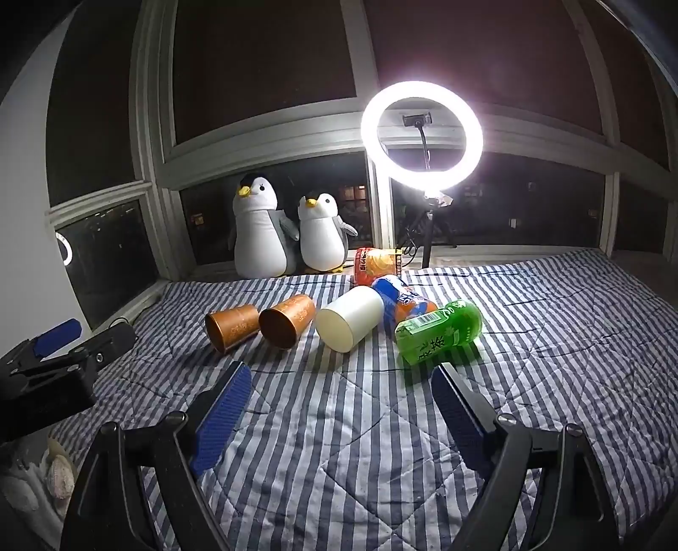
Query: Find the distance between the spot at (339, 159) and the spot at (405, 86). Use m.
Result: approx. 0.310 meters
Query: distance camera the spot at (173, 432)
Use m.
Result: approx. 0.063 meters
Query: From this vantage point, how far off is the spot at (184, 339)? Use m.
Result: approx. 0.455 meters
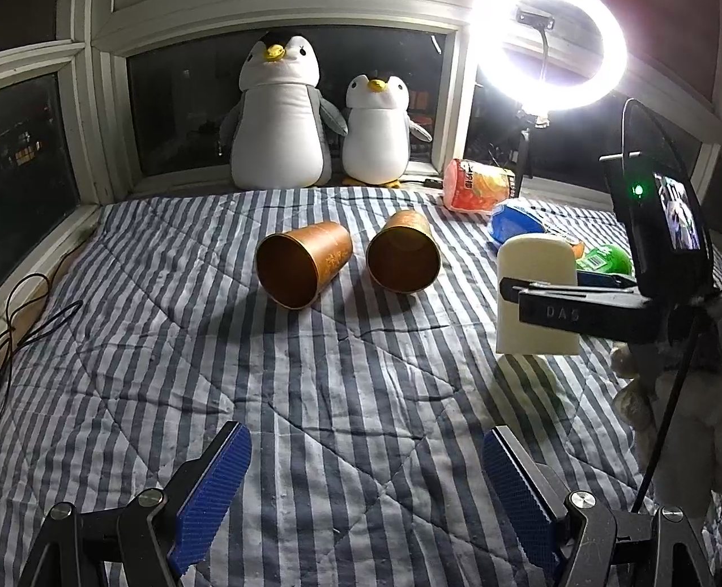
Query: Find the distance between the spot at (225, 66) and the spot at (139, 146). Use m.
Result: approx. 0.255 meters
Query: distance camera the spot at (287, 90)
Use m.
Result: approx. 0.471 meters
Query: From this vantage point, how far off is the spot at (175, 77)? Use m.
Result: approx. 0.523 meters
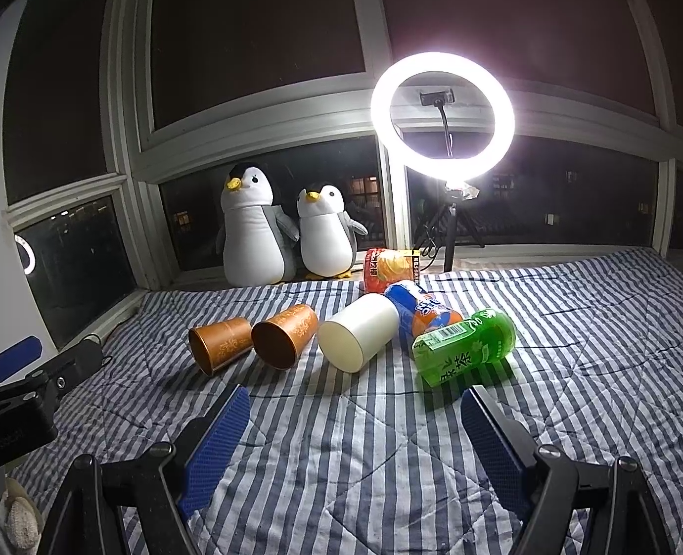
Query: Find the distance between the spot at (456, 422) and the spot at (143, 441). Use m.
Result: approx. 0.368 meters
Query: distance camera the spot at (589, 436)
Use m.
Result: approx. 0.199 meters
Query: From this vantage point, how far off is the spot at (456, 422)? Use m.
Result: approx. 0.269 meters
